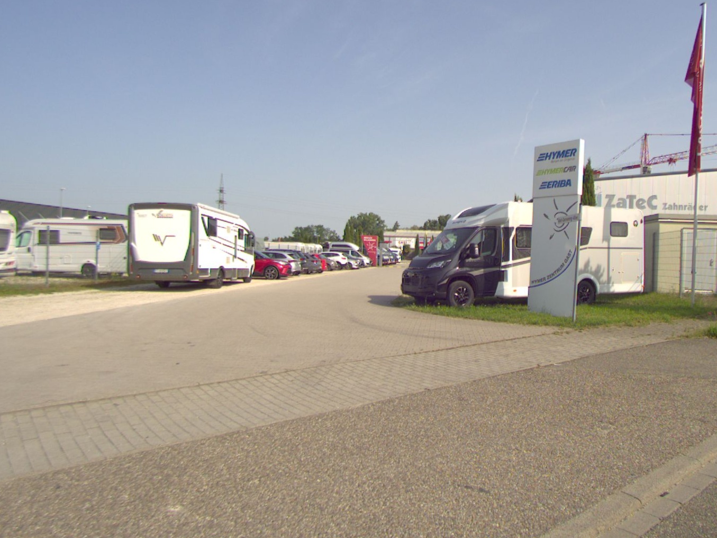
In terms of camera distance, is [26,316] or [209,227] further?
[209,227]

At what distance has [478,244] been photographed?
1262 centimetres

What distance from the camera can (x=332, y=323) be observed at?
394 inches

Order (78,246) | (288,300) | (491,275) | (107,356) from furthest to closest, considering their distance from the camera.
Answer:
(78,246) → (288,300) → (491,275) → (107,356)

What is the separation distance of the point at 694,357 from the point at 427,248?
8.04m

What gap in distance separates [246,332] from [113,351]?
84.0 inches

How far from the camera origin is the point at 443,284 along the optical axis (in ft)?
41.6

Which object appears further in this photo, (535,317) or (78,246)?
(78,246)

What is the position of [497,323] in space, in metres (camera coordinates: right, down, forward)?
(2.73, 1.02, 10.07)

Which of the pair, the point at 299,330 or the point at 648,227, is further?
the point at 648,227

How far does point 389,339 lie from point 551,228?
6048mm

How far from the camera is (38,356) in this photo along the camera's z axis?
6.94 m

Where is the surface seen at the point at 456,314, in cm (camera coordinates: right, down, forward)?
(215, 96, 1133)

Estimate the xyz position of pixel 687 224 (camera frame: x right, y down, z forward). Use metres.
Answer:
(11.37, -1.47, 17.13)

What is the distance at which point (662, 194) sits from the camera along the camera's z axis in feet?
139

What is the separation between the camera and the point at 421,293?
13087 millimetres

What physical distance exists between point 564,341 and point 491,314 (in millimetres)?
2733

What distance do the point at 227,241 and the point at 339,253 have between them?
26.2 meters

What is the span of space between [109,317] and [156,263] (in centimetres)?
751

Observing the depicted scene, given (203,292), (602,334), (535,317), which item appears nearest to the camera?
(602,334)

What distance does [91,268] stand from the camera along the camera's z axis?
838 inches

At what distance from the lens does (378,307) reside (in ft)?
41.9

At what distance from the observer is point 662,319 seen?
11105 mm
